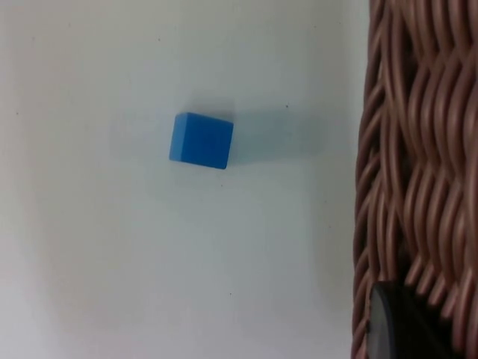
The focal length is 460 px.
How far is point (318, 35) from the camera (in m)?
0.324
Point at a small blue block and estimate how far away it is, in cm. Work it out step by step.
Position in the image: (202, 140)
Edges: (172, 135), (230, 145)
Apparent span = √((230 - 172)² + (145 - 135)²) = 59 px
Physical span ≈ 3.6 cm
Depth = focal length · physical span / apparent span = 460 · 3.6 / 59 = 28.1 cm
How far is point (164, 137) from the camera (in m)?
0.288
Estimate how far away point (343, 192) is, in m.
0.338
